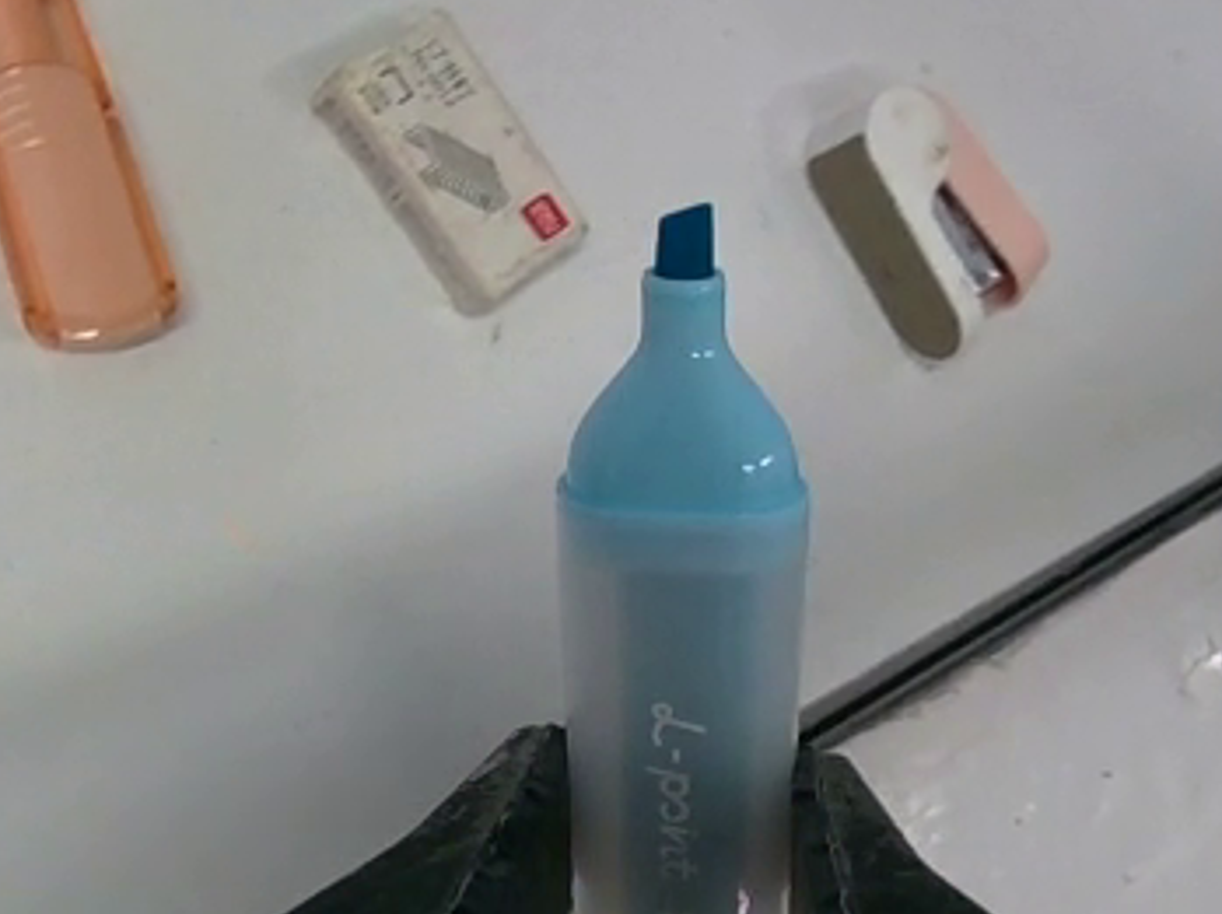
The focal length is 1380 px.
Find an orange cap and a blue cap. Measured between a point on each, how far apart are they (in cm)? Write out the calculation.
Orange cap: pixel (71, 204), depth: about 24.7 cm
Blue cap: pixel (684, 435), depth: about 12.1 cm
Gap across the image: about 13.0 cm
Depth gap = 24.7 - 12.1 = 12.6 cm
Distance = sqrt(gap across the image^2 + depth gap^2) = sqrt(13.0^2 + 12.6^2) = 18.1 cm
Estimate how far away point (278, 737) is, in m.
0.276
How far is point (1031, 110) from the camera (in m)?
0.381
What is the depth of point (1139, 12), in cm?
40.4
